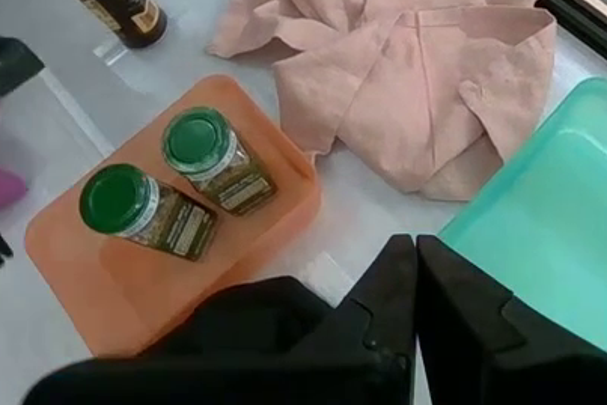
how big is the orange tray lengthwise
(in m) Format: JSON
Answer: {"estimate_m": 0.185}
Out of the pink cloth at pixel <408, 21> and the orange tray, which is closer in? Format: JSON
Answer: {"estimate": "orange tray"}
